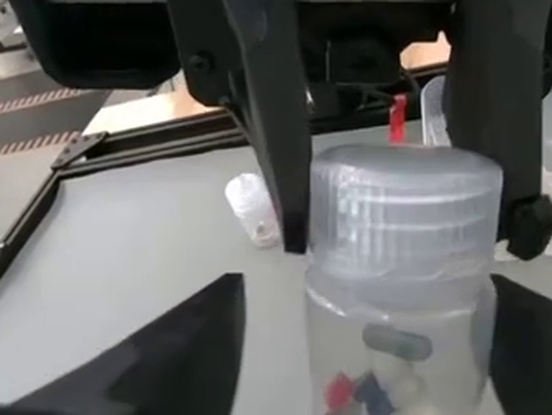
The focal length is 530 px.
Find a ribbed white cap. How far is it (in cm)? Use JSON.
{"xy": [405, 199], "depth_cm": 8.5}
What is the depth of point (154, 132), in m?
0.66
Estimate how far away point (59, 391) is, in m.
0.06
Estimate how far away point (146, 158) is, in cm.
63.2
